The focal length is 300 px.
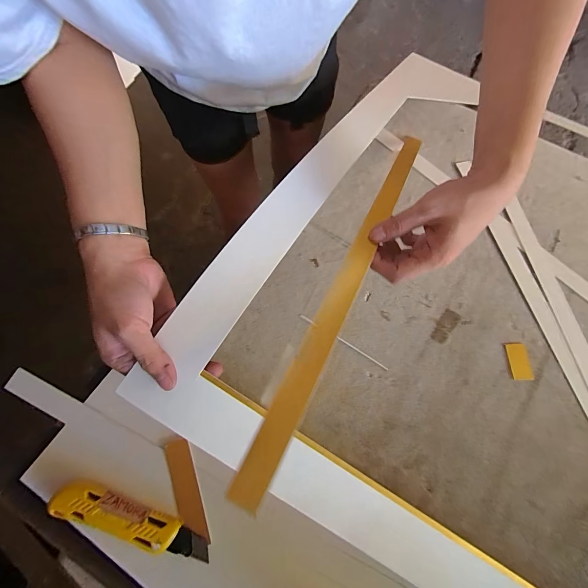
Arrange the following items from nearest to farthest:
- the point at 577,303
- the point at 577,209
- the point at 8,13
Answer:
the point at 8,13
the point at 577,303
the point at 577,209

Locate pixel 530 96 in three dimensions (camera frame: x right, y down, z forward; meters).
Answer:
(0.201, -0.167, 0.259)

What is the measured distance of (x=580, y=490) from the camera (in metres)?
0.339

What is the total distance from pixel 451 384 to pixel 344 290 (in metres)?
0.211

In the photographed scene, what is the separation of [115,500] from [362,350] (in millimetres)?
307

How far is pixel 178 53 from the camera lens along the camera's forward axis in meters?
0.269

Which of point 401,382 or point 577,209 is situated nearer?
point 401,382

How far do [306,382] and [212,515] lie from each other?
0.655ft

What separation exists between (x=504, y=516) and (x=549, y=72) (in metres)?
0.439

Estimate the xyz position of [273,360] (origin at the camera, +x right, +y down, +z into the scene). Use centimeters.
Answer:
(-2.5, 8.2, 37.3)

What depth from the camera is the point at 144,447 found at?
33.2 centimetres

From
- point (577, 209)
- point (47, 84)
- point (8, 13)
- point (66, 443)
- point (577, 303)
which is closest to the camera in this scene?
point (8, 13)

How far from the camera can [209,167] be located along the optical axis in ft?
2.012

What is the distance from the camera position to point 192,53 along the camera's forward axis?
0.889 ft

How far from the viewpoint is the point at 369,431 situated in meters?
0.352

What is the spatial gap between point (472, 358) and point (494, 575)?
0.692ft

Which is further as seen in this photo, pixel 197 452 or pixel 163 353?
pixel 197 452

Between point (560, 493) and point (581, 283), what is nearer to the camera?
point (560, 493)

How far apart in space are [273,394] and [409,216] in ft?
0.678

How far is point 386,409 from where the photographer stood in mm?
361

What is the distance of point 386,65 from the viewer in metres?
1.533

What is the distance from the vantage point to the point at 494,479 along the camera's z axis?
0.345 meters

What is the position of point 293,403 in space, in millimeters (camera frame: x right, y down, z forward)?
(-1, 83, 232)
